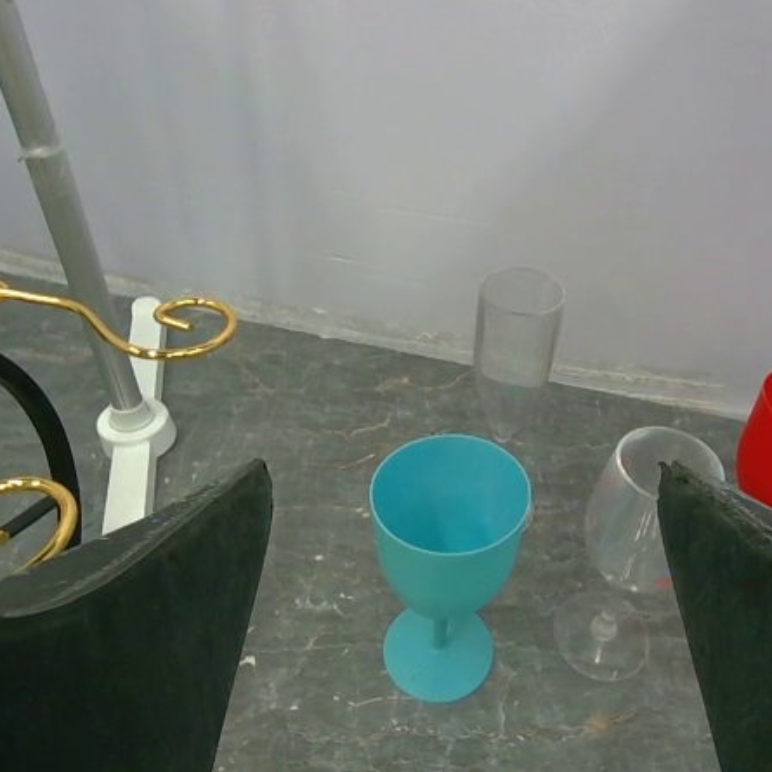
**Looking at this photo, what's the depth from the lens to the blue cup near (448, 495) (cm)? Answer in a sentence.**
That's 40.2 centimeters.

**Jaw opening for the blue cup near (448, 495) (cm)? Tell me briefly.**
Just about 6.9 centimeters.

